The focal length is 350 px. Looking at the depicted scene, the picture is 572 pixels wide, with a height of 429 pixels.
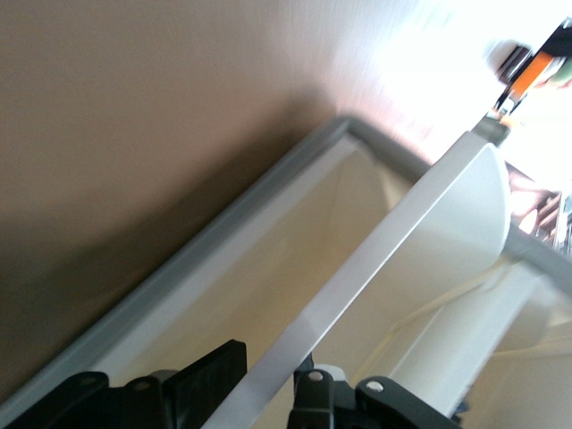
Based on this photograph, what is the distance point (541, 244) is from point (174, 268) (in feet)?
0.717

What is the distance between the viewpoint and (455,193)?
19.5 centimetres

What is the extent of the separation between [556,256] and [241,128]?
0.673 feet

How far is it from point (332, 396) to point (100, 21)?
0.121m

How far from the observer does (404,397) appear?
0.103 meters

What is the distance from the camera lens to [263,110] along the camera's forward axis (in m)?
0.161

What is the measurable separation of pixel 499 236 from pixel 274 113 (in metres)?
0.154

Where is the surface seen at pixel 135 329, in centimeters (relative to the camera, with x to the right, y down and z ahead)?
(-7.4, 5.4, 16.7)

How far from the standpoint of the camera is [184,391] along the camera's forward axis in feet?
0.358

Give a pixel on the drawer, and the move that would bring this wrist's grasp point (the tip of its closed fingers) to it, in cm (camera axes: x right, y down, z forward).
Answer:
(305,223), offset (2.2, -5.8, 8.8)

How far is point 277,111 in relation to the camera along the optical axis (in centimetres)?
17.1

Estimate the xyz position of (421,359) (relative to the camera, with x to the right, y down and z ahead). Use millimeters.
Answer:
(87, 93, 226)

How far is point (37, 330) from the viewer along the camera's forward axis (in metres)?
0.145

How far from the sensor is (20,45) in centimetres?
7.5

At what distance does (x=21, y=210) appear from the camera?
4.03 inches

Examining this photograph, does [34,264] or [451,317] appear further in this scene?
[451,317]

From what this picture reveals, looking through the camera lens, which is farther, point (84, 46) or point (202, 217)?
point (202, 217)

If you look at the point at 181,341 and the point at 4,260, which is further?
the point at 181,341
